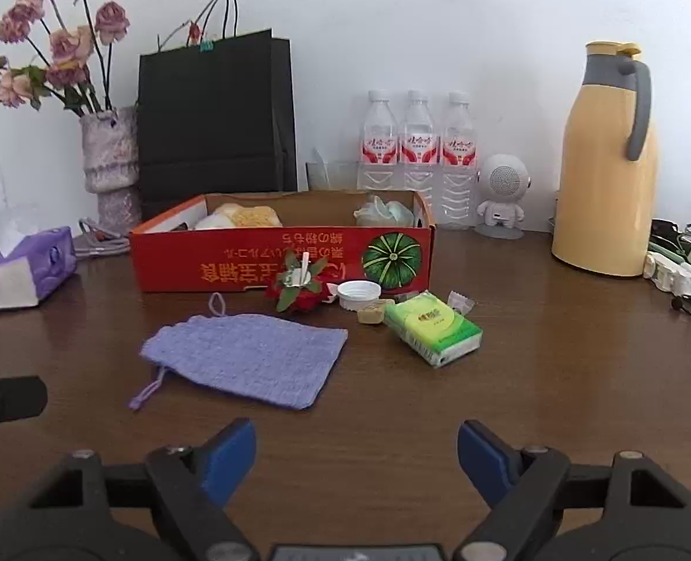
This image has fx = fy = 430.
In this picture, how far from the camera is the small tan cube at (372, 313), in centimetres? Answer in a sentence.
The small tan cube at (372, 313) lies at roughly 37.0 centimetres from the camera.

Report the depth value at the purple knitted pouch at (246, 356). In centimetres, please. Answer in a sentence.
The purple knitted pouch at (246, 356) sits 31.7 centimetres from the camera.

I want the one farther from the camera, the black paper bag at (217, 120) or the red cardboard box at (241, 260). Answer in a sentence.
Of the black paper bag at (217, 120) and the red cardboard box at (241, 260), the camera is farther from the black paper bag.

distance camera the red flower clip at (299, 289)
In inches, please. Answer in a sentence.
In this image, the depth of the red flower clip at (299, 289) is roughly 15.2 inches.

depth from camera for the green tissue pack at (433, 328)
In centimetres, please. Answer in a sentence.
The camera sees the green tissue pack at (433, 328) at a depth of 31.9 centimetres.

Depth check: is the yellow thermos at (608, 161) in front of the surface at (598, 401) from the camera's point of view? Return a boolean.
False

